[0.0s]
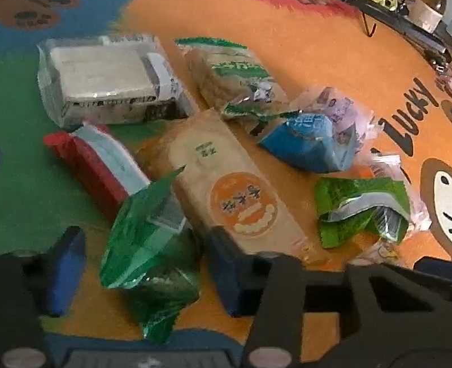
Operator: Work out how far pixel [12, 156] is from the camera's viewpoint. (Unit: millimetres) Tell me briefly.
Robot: About 178 millimetres.
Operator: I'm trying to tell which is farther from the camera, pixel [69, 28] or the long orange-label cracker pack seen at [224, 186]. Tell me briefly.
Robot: Pixel [69, 28], I'd say.
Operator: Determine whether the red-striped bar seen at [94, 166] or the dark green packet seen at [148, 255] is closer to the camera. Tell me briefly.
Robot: The nearer one is the dark green packet.
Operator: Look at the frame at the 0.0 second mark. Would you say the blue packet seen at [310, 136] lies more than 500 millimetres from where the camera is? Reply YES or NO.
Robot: NO.
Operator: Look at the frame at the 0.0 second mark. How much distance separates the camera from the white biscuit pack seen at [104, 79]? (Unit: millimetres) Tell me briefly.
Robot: Around 201 millimetres.
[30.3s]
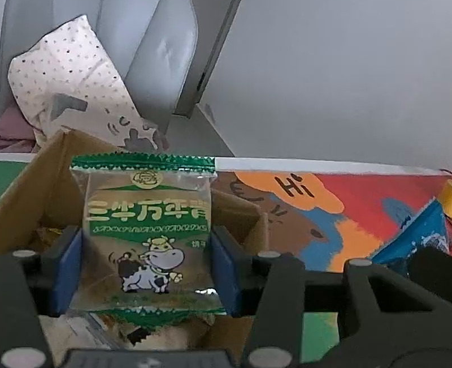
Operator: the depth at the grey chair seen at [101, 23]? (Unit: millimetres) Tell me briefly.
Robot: That's 913 millimetres.
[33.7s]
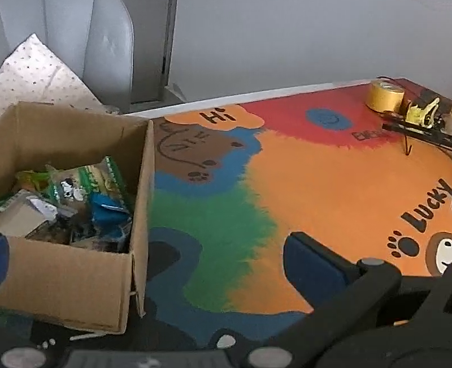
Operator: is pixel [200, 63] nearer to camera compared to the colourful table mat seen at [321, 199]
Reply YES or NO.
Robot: NO.
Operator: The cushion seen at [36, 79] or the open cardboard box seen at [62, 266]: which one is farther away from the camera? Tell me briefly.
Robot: It would be the cushion.
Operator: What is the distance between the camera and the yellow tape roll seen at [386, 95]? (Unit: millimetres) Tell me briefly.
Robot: I'd estimate 818 millimetres.
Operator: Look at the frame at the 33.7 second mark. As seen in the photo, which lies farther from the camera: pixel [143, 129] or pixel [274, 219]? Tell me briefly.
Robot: Probably pixel [274, 219].
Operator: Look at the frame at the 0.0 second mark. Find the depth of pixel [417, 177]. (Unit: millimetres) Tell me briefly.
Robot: 309 millimetres or so.
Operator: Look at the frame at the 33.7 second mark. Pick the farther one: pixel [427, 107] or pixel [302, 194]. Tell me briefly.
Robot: My answer is pixel [427, 107].
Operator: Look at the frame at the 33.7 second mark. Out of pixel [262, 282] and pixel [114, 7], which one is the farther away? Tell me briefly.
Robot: Pixel [114, 7] is further.
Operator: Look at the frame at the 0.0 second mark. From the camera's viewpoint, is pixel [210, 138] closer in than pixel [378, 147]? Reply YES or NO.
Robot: YES.
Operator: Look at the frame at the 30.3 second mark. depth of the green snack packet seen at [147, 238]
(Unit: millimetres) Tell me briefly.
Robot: Somewhere near 143 millimetres.
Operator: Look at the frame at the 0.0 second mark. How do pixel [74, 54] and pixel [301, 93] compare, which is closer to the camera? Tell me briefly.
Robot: Pixel [74, 54], it seems.
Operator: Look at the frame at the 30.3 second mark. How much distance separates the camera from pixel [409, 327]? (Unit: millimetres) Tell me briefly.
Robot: I'd estimate 71 millimetres.
